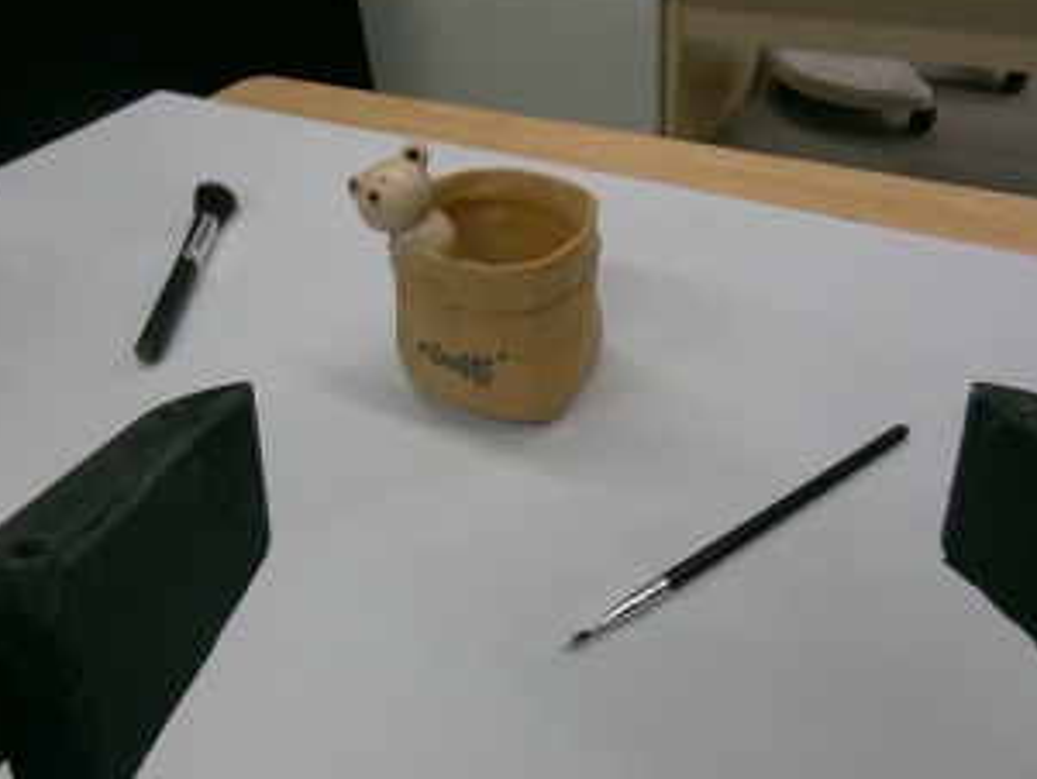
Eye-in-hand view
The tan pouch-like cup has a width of 3 inches.
